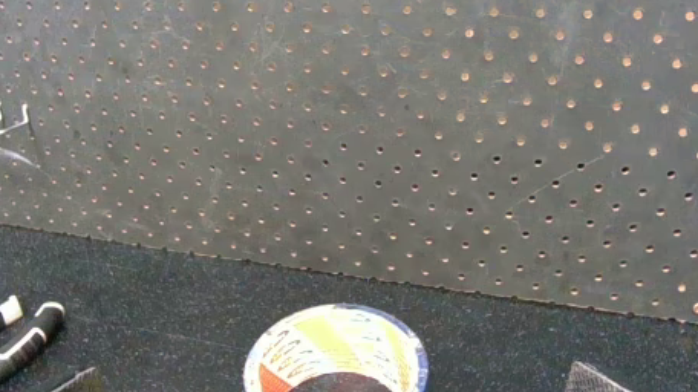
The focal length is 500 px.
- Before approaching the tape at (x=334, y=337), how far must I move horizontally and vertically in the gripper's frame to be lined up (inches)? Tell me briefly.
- Move the gripper 0.1 inches left and 4.7 inches down.
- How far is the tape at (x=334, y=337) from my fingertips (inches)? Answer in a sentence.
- The distance from the fingertips to the tape at (x=334, y=337) is 7.4 inches.
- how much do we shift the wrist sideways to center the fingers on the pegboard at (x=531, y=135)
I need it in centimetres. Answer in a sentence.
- The lateral offset of the pegboard at (x=531, y=135) from the gripper fingertips is 11.8 centimetres right.
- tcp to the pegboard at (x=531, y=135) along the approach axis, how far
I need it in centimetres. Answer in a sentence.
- Looking down the gripper's axis, the fingertips are behind the pegboard at (x=531, y=135) by 22.7 centimetres.
